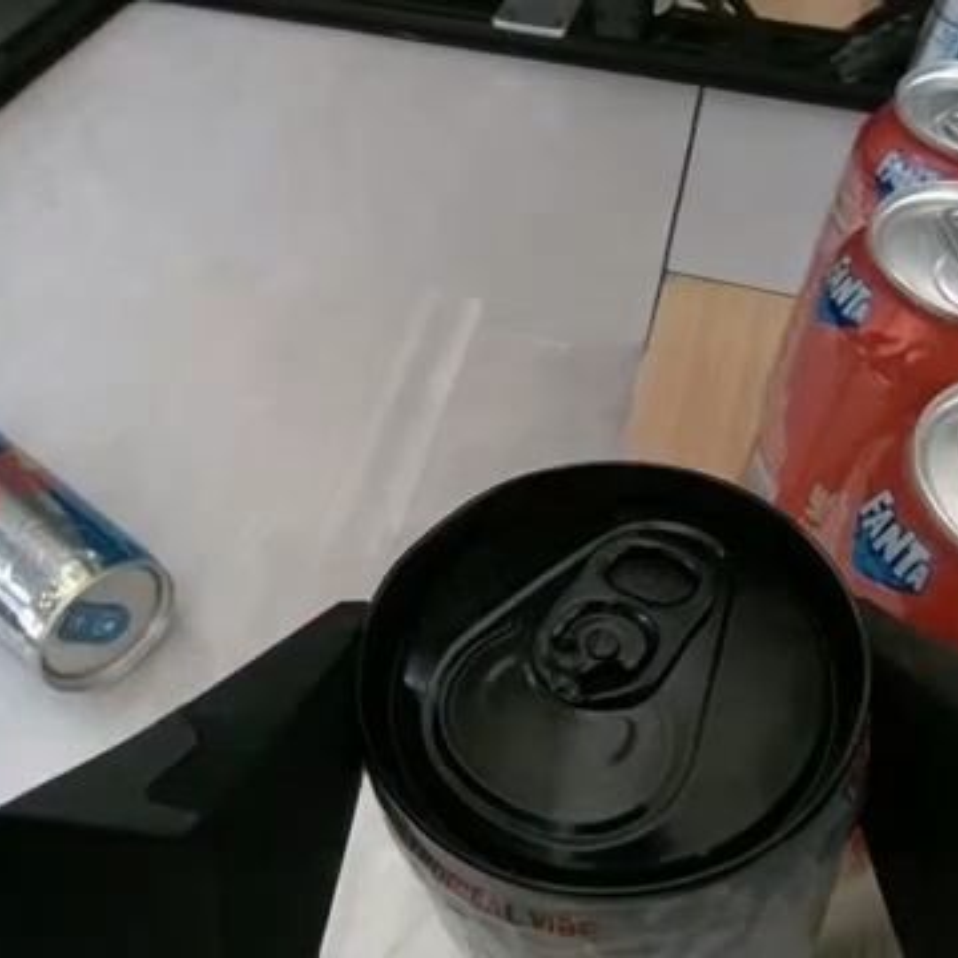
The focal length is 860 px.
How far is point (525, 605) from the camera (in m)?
0.094
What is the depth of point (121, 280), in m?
0.441
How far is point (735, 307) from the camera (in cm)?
36.6
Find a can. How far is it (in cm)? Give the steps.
Position in the image: (610, 663)
Edge pixels: (360, 710), (868, 710)
Apparent size = 868 − 360 = 508 px
Real size ≈ 5.1 cm
Depth = focal length × real size ÷ apparent size = 860 × 5.1 ÷ 508 = 8.6 cm
